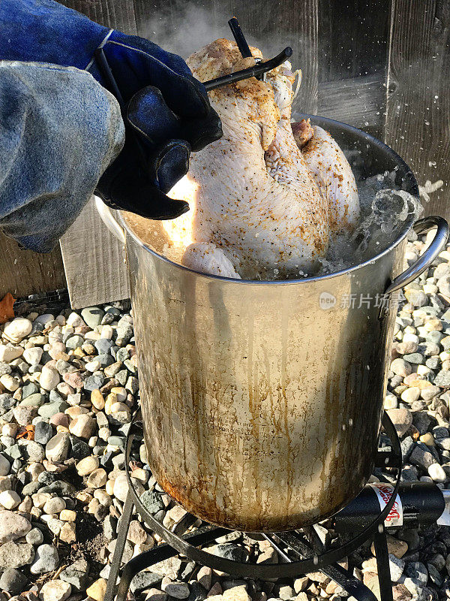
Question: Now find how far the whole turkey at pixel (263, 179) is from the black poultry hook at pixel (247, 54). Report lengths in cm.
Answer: 14.6

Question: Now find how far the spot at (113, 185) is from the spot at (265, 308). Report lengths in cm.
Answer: 19.2

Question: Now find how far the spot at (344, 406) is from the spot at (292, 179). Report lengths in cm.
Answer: 28.2

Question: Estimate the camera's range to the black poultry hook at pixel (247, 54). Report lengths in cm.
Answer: 105.5

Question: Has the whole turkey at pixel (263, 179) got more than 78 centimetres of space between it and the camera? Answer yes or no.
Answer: yes

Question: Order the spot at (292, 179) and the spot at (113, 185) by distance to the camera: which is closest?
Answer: spot at (113, 185)

